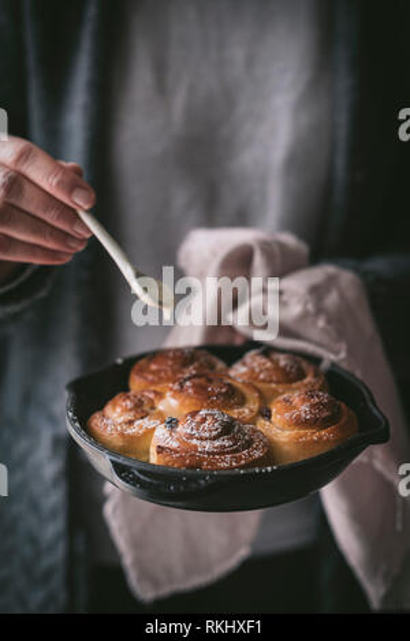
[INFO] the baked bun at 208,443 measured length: 7.7cm
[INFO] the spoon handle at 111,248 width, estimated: 1.0cm
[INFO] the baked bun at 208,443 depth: 48.2cm
